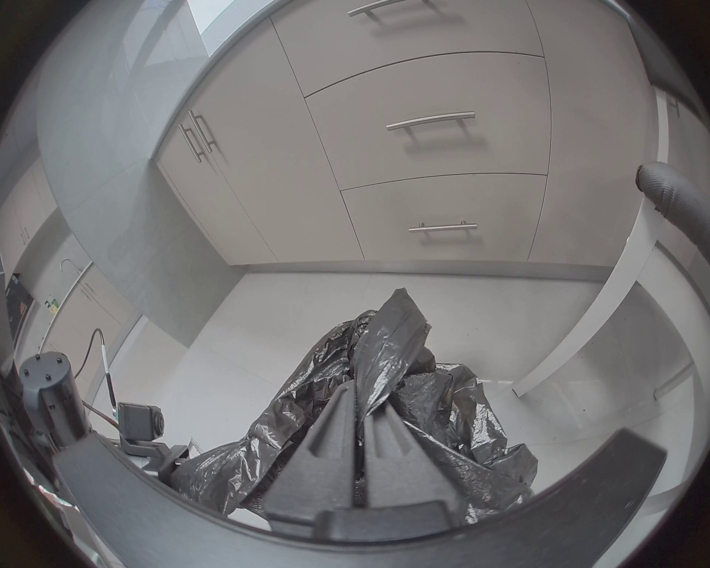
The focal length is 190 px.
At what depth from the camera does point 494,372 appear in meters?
0.347

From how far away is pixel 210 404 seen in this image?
0.486 m

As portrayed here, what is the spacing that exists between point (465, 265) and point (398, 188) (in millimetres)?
322

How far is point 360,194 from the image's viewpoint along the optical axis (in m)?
0.424

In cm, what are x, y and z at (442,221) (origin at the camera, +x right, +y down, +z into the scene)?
(20.1, -14.3, 40.4)

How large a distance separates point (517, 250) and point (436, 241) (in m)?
0.205

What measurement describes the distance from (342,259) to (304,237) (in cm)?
14.1

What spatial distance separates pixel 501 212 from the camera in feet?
1.089

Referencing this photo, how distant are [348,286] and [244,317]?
47.6 cm

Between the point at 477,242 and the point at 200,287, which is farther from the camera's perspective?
the point at 200,287

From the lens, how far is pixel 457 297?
1.687 feet

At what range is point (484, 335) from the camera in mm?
414

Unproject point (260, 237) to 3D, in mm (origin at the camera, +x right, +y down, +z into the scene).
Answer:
(-352, -174, 661)

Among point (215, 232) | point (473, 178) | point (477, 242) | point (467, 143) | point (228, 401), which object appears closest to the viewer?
point (467, 143)

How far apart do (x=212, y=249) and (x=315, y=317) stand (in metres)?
0.685

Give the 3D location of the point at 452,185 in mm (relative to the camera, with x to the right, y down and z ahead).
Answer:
(198, -200, 336)

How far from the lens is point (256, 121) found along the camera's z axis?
33.7 cm

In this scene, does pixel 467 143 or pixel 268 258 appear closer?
pixel 467 143

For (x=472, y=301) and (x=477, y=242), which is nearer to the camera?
(x=477, y=242)

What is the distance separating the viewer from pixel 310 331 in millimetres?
598

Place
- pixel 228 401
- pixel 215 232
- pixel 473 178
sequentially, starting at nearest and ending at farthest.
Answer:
pixel 473 178
pixel 228 401
pixel 215 232

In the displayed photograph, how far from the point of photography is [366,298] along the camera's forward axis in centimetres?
62.2

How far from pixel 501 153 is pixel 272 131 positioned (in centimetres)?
48.7
